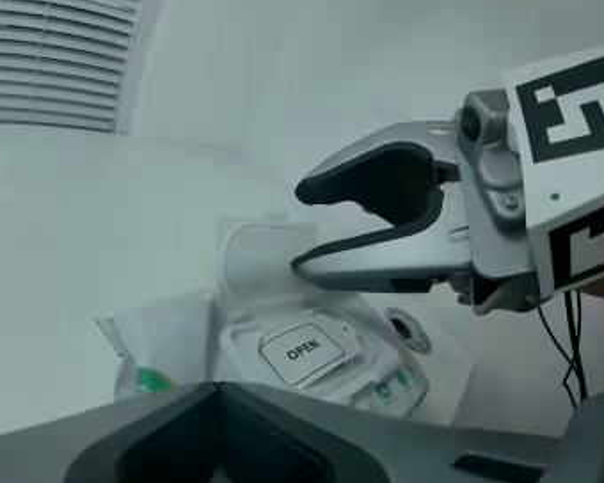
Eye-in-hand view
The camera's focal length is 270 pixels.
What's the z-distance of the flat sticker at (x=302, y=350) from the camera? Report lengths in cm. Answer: 13.8 centimetres
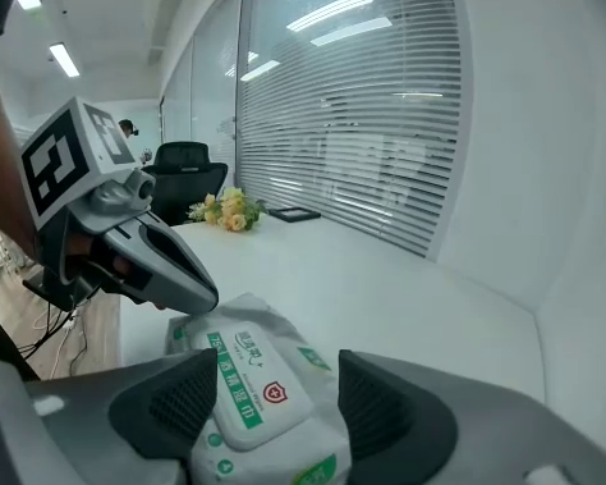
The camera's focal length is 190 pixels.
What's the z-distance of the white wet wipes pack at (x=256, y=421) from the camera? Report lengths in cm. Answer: 9.4 centimetres
